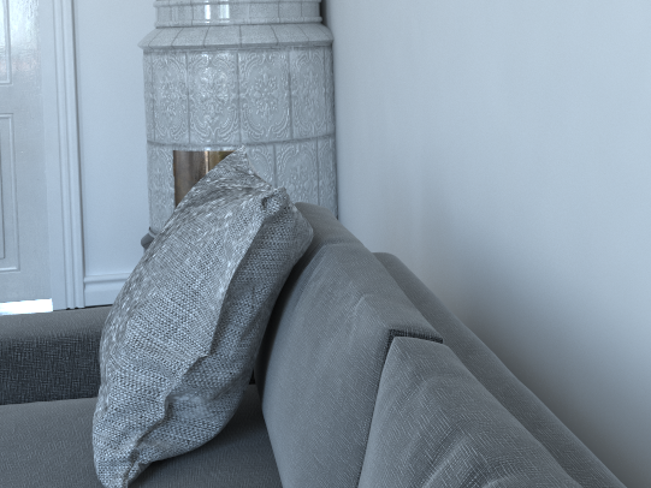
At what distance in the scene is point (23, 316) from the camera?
233 centimetres

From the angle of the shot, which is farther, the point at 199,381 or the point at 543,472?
the point at 199,381

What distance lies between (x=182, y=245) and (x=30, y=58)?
2660mm

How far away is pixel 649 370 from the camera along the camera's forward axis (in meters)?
1.39

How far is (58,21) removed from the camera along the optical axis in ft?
13.4

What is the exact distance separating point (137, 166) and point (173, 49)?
0.78m

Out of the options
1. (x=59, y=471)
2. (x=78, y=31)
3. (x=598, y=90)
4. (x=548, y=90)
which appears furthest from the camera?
(x=78, y=31)

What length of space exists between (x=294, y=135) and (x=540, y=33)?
6.78 feet

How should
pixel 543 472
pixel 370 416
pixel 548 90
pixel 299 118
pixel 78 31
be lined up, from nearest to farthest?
1. pixel 543 472
2. pixel 370 416
3. pixel 548 90
4. pixel 299 118
5. pixel 78 31

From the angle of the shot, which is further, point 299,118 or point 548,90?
point 299,118

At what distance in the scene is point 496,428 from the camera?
100 cm

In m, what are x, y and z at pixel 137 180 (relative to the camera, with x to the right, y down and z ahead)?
(-0.75, -0.25, 4.29)

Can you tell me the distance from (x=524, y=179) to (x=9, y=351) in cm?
107

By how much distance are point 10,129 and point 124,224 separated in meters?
0.58

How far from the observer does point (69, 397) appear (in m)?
2.22

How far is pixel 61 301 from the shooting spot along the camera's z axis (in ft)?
14.1

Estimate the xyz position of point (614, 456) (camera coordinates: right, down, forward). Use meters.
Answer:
(0.41, 0.29, 1.54)

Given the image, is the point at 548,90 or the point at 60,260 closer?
the point at 548,90

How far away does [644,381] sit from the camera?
1.41 meters

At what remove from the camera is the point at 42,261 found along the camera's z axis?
14.3 ft

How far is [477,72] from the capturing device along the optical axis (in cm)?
203

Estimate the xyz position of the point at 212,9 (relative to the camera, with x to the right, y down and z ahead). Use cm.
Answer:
(-39, -80, 359)

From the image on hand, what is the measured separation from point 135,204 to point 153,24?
2.37ft
